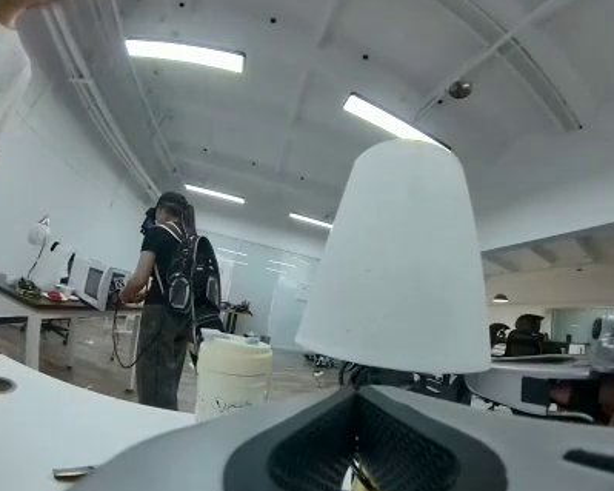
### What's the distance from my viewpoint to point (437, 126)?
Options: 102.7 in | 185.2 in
102.7 in

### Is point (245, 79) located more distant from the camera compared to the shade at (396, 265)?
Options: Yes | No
Yes

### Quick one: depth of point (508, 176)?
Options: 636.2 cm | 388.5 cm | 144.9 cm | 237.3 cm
237.3 cm

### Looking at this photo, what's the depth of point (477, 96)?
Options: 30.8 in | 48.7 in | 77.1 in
77.1 in

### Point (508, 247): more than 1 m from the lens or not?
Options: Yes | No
Yes

